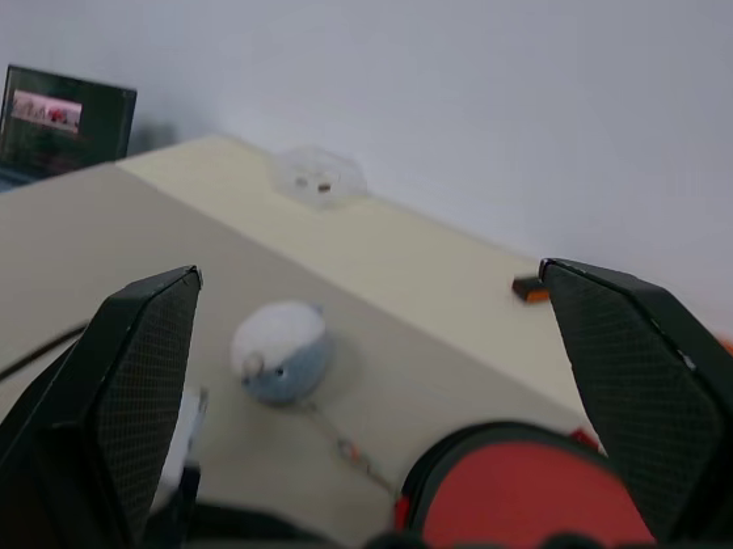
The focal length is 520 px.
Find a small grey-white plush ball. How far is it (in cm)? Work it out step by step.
Position in the image: (281, 353)
Edges: (263, 306), (300, 400)
Size in the image = √((300 − 263)² + (400 − 306)²) = 101 px
Real size ≈ 7.6 cm
Distance from the camera = focal length × real size / size in the image = 520 × 7.6 / 101 = 39.1 cm
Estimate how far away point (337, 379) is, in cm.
42.6
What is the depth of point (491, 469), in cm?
34.4
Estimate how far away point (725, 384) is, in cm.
6.2
